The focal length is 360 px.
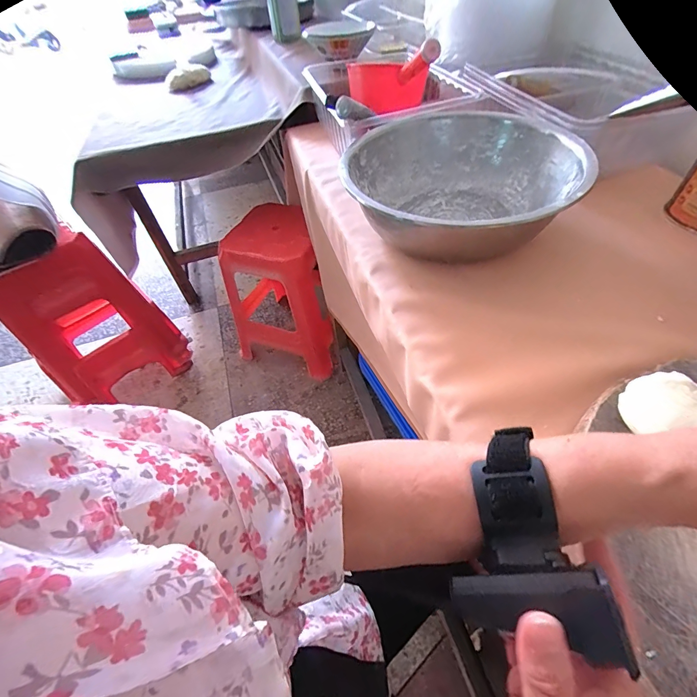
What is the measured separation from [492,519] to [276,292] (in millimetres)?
1396

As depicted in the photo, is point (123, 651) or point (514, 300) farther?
point (514, 300)

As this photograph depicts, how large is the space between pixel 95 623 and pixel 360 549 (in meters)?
0.145

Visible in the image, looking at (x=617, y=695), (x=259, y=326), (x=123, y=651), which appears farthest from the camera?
(x=259, y=326)

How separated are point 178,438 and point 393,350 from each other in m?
0.320

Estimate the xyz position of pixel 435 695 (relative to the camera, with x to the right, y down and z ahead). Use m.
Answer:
(0.180, 0.719, 0.740)

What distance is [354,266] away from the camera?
1.832 feet

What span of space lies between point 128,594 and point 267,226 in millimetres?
1033

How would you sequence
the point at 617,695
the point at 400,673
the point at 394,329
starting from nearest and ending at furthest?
the point at 617,695 < the point at 394,329 < the point at 400,673

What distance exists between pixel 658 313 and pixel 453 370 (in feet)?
0.872

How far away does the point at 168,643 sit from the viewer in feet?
0.340

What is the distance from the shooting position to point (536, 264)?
494 millimetres

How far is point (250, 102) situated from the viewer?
1.160 meters

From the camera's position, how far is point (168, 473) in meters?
0.167

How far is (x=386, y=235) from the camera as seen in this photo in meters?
0.535

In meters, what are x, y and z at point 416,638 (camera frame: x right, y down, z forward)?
(0.154, 0.659, 0.811)

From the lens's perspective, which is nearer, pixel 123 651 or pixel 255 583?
pixel 123 651

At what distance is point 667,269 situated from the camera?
1.579 feet

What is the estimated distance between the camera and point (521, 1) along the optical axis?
0.779m

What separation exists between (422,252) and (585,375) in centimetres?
26.0

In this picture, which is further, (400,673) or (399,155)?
(400,673)

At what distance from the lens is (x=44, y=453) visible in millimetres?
130

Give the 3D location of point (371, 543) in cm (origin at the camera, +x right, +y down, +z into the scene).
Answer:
(1.3, 11.3, 20.7)
